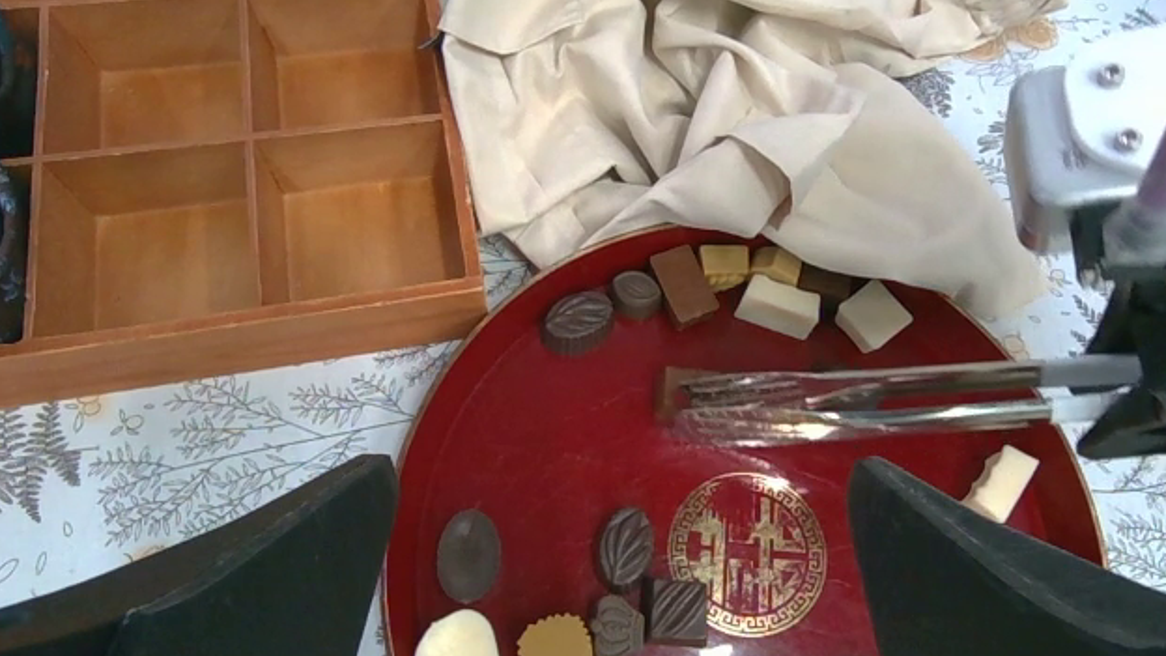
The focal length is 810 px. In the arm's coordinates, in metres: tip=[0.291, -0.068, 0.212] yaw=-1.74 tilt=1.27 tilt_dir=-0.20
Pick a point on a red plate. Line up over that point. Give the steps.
Red plate: pixel (539, 447)
Going straight down, the gripper lands at: (582, 597)
Offset right in the image ~ -0.021 m
Offset up in the image ~ 0.063 m
Image right, in the arm's axes = (cos(yaw), sin(yaw)) = (cos(-1.74), sin(-1.74)) = (-0.168, -0.986)
Image up, in the arm's axes = (-sin(yaw), cos(yaw)) = (0.986, -0.168)
Move = offset right * image right + offset up * image up = -0.021 * (-0.168, -0.986) + 0.063 * (0.986, -0.168) = (0.066, 0.010) m
Goal = tip + move = (0.291, -0.068) + (0.066, 0.010) = (0.357, -0.058) m
Distance to move = sqrt(0.066**2 + 0.010**2) = 0.067 m
Already lined up (within 0.02 m)? 0.067 >= 0.02, so no
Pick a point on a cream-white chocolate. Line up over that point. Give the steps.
Cream-white chocolate: pixel (875, 316)
Going straight down, the gripper lands at: (582, 597)
Offset right in the image ~ 0.133 m
Offset up in the image ~ 0.128 m
Image right, in the arm's axes = (cos(yaw), sin(yaw)) = (cos(-1.74), sin(-1.74)) = (-0.168, -0.986)
Image up, in the arm's axes = (-sin(yaw), cos(yaw)) = (0.986, -0.168)
Move = offset right * image right + offset up * image up = 0.133 * (-0.168, -0.986) + 0.128 * (0.986, -0.168) = (0.104, -0.153) m
Goal = tip + move = (0.291, -0.068) + (0.104, -0.153) = (0.395, -0.221) m
Distance to move = sqrt(0.104**2 + (-0.153)**2) = 0.185 m
Already lined up (within 0.02 m)? 0.185 >= 0.02, so no
